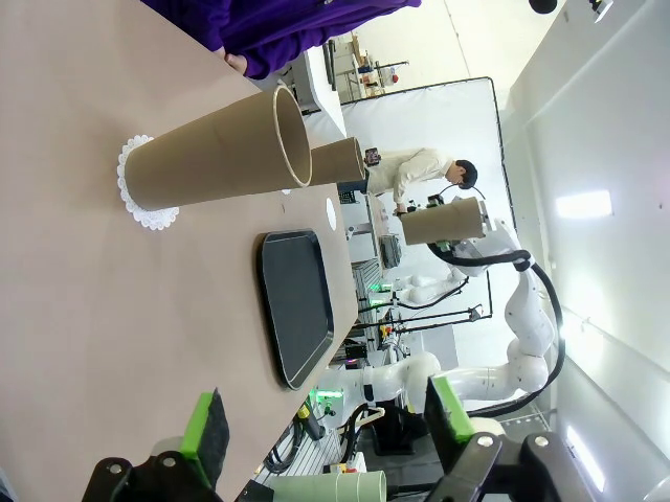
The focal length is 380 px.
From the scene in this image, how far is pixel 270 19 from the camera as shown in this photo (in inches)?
25.29

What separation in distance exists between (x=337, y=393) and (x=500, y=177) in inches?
124.32

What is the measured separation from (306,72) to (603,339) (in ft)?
9.510

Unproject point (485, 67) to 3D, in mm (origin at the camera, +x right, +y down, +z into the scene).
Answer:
(2126, -2603, 4409)

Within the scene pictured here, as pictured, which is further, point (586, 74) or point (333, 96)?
point (586, 74)

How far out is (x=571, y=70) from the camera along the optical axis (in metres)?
2.301

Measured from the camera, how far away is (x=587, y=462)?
2511 mm

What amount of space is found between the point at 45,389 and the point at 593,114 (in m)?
3.119

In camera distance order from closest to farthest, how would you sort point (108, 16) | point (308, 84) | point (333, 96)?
1. point (108, 16)
2. point (308, 84)
3. point (333, 96)

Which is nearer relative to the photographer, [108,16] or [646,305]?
[108,16]

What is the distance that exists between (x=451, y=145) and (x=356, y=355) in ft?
7.186

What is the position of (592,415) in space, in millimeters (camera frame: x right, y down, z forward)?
(2370, 1414, 2628)

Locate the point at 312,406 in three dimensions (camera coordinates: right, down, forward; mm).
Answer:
(-47, 430, 1052)

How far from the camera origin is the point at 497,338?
11.658 ft

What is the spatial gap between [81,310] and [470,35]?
5.701 metres

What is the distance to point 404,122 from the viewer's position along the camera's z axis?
346.5cm

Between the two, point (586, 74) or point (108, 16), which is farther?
point (586, 74)

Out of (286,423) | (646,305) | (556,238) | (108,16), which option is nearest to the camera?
(108,16)

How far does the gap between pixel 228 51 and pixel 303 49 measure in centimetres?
19.5

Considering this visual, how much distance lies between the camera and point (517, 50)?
4265 mm

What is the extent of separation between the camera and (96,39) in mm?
262

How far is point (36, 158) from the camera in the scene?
20.6 cm

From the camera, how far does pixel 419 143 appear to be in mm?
3479
